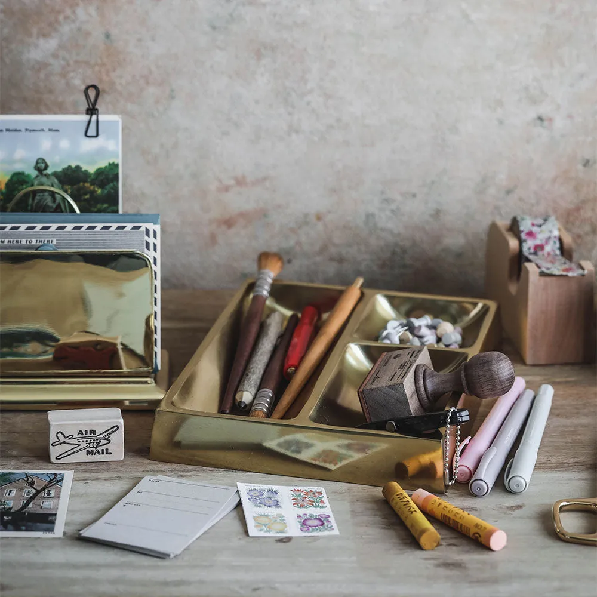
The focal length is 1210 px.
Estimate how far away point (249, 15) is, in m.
1.088
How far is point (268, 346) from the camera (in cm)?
96.7
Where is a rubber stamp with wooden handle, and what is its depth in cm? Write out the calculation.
Location: (426, 384)
Edges: (358, 393), (513, 370)
Size in the image = √((513 - 358)² + (393 - 370)²) = 157 px
True size ≈ 10.9 cm
Distance = focal length × true size / size in the image = 1210 × 10.9 / 157 = 84.0 cm
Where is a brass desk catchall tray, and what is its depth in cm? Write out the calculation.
Location: (319, 400)
Edges: (152, 431), (494, 345)
Size in the image = √((494 - 152)² + (431 - 345)²) = 353 px
True size ≈ 24.7 cm
Distance = focal length × true size / size in the image = 1210 × 24.7 / 353 = 84.7 cm
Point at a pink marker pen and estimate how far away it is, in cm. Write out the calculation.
Location: (486, 433)
Edges: (456, 479), (522, 378)
Size in the image = √((522 - 456)² + (479 - 378)²) = 121 px
True size ≈ 8.6 cm
Distance = focal length × true size / size in the image = 1210 × 8.6 / 121 = 86.0 cm
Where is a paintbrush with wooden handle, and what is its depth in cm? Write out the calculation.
Location: (252, 323)
Edges: (224, 412), (273, 254)
Size in the image = √((273 - 224)² + (412 - 254)²) = 165 px
True size ≈ 13.6 cm
Distance = focal length × true size / size in the image = 1210 × 13.6 / 165 = 99.7 cm
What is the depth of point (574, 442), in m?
0.876
